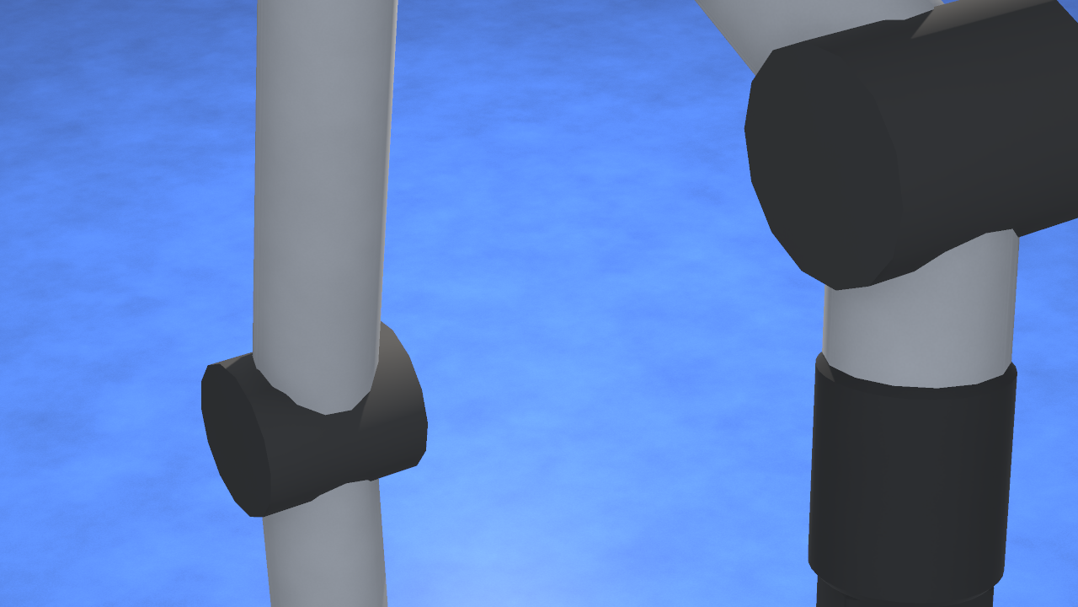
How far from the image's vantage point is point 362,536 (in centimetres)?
112.8

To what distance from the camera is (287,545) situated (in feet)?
3.686

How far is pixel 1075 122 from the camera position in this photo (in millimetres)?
696

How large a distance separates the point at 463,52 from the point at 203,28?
0.818 feet

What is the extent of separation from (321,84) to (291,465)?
0.193 meters

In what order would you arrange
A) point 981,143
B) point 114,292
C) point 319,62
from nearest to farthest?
point 981,143, point 319,62, point 114,292

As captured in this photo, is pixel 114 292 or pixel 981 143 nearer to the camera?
pixel 981 143

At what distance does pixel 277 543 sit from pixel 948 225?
522mm

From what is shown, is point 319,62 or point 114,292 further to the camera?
point 114,292

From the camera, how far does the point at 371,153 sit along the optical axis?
100.9 centimetres

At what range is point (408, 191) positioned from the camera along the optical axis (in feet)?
5.906

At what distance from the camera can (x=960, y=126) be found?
0.675 meters

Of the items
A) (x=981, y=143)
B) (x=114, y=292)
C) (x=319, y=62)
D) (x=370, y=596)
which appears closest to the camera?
(x=981, y=143)

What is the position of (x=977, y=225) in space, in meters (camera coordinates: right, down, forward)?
(0.127, -0.023, 0.691)

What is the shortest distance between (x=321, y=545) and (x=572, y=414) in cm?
39.1

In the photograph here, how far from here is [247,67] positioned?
2.046m

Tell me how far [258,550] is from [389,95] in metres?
0.430

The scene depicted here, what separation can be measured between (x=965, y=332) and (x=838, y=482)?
0.205ft

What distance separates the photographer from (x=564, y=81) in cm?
199.3

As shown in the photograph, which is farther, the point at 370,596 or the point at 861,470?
the point at 370,596

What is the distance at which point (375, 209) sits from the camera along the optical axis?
3.381 feet

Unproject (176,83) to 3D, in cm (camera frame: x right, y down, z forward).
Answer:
(-30.7, -18.6, 201.8)

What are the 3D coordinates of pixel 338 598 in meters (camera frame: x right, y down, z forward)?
(-0.095, 0.140, 1.134)
